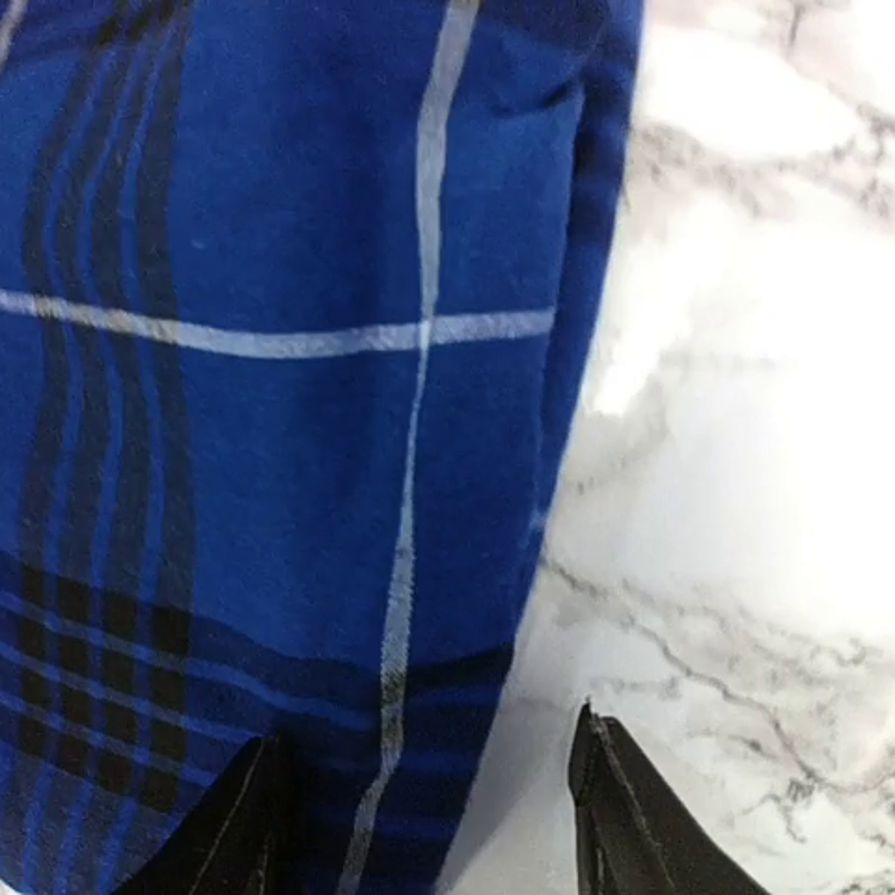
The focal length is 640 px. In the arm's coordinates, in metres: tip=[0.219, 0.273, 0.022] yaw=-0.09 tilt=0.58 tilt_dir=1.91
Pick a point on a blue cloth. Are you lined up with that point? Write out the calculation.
Blue cloth: pixel (215, 293)
Where the gripper would land: (431, 746)
Offset right in the picture ~ -0.036 m
Offset up in the picture ~ 0.079 m
Picture right, in the arm's axes = (cos(yaw), sin(yaw)) = (cos(-0.09), sin(-0.09)) = (0.996, -0.090)
Picture up, in the arm's axes = (-sin(yaw), cos(yaw)) = (0.090, 0.996)
Move = offset right * picture right + offset up * picture up = -0.036 * (0.996, -0.090) + 0.079 * (0.090, 0.996) = (-0.029, 0.082) m
Target = tip + move = (0.219, 0.273) + (-0.029, 0.082) = (0.190, 0.355) m
Length of the move = sqrt((-0.029)**2 + 0.082**2) = 0.087 m
Lined up (within 0.02 m)? 0.087 >= 0.02, so no
